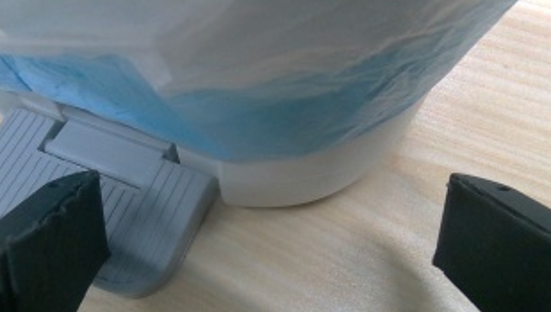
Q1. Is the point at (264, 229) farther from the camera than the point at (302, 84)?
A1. yep

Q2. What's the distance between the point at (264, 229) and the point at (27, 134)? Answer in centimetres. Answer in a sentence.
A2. Measured in 3D, the distance from the point at (264, 229) to the point at (27, 134) is 7.7 centimetres.

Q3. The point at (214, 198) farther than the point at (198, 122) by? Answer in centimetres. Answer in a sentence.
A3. Relative to the camera, the point at (214, 198) is deeper than the point at (198, 122) by 4.4 centimetres.

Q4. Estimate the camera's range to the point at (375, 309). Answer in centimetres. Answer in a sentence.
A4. The camera sees the point at (375, 309) at a depth of 10.7 centimetres.

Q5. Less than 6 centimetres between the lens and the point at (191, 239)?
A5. nope

